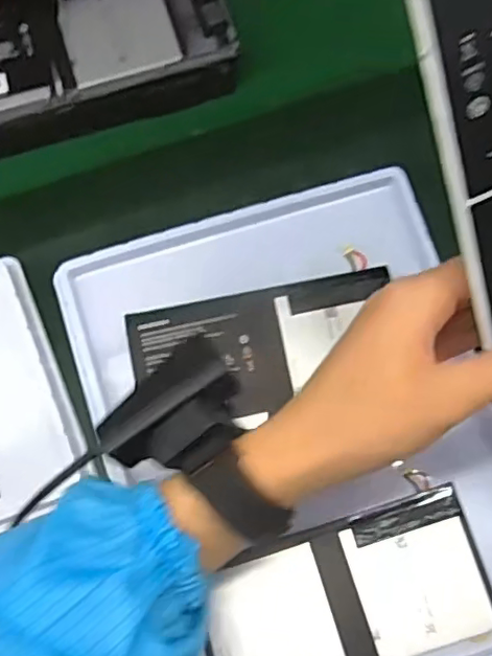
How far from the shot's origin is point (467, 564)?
1.117ft

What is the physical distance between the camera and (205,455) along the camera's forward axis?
0.26m

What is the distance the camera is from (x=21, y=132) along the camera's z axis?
0.47 meters

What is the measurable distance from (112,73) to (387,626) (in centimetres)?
40.9

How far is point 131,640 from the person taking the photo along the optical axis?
0.22m

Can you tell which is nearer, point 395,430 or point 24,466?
point 395,430

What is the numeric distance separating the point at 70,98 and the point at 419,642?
42.5 cm

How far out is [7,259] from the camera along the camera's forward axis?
426 millimetres

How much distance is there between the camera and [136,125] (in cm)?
48.4

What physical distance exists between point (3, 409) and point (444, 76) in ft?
0.99

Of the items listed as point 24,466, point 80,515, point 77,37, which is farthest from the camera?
point 77,37

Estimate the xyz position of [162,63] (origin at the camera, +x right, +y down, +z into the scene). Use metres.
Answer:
(-0.055, -0.168, 0.470)

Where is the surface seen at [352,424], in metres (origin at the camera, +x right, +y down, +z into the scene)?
(0.045, 0.044, 0.251)

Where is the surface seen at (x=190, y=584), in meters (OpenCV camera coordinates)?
(-0.025, 0.119, 0.258)

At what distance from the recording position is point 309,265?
0.42 meters

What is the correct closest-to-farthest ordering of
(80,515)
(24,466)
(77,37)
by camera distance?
(80,515) < (24,466) < (77,37)

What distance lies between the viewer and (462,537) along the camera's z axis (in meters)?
0.35

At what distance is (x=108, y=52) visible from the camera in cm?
47.8

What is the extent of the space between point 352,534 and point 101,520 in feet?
0.56

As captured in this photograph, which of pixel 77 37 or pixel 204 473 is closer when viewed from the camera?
pixel 204 473

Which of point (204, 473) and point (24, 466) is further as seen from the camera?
point (24, 466)

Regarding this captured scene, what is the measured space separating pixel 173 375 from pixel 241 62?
0.991 ft
